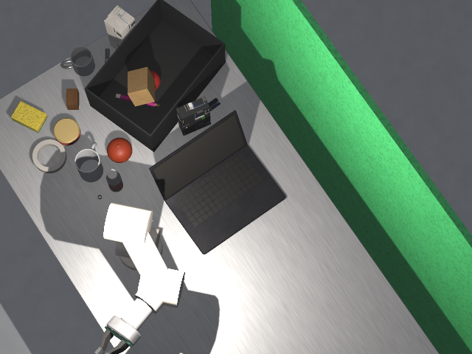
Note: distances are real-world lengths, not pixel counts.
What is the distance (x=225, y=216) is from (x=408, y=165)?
753 millimetres

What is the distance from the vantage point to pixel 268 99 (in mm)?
4594

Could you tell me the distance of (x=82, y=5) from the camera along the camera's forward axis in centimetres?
512.9

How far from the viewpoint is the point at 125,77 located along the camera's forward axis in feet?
13.60

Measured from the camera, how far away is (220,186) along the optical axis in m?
4.04

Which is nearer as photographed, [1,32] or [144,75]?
[144,75]

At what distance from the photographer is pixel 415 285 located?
4.21 metres

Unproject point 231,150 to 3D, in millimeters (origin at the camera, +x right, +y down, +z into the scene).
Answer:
(-13, -83, 4047)

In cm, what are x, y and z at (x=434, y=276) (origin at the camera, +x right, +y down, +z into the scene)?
(60.7, 30.4, 391.9)

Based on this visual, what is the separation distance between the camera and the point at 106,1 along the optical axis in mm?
5134

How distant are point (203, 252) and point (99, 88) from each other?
622 millimetres

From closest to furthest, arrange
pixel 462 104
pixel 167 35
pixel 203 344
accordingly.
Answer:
pixel 203 344
pixel 167 35
pixel 462 104

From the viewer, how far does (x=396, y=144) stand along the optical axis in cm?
347.1

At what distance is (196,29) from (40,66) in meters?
1.21

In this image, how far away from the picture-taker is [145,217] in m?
3.55

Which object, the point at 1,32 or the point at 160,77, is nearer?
the point at 160,77

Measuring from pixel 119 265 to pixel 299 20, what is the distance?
3.179 feet
